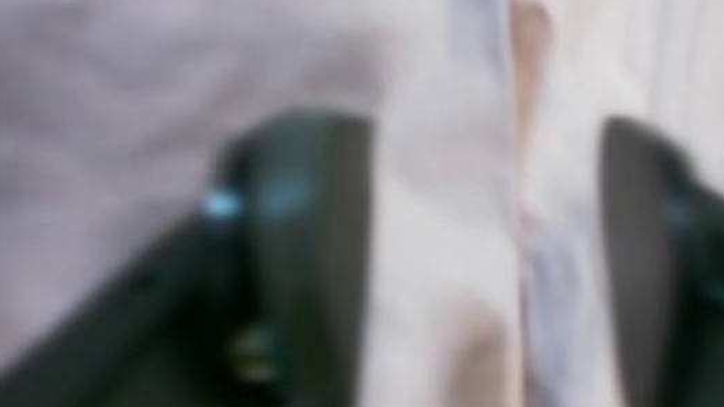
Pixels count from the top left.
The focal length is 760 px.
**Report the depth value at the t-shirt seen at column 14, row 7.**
roughly 16.2 centimeters

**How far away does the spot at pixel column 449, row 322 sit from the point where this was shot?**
roughly 17.2 centimeters

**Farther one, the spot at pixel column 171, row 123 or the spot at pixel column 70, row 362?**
the spot at pixel column 171, row 123

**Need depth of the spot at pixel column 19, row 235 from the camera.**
roughly 15.7 centimeters

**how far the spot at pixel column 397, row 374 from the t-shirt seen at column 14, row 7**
roughly 10.8 centimeters

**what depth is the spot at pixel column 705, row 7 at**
roughly 18.2 centimeters

